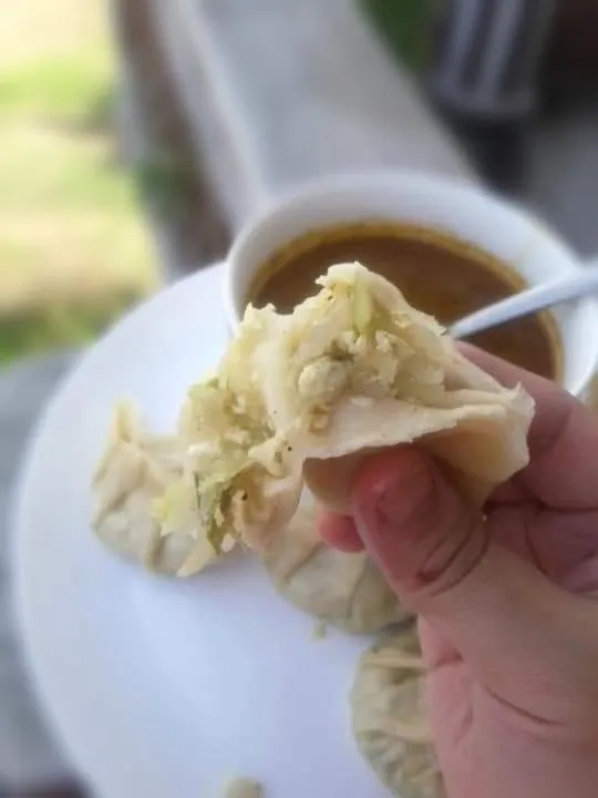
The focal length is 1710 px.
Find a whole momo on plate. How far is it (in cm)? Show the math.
Location: (137, 498)
Endpoints: (117, 407), (166, 573)
Apparent size = sqrt((166 - 117)^2 + (573 - 407)^2) = 173 px
Actual size ≈ 5.0 cm
Depth = focal length * actual size / apparent size = 1710 * 5.0 / 173 = 49.4 cm
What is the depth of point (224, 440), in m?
0.39
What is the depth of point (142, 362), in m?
0.53
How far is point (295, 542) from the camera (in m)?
0.48
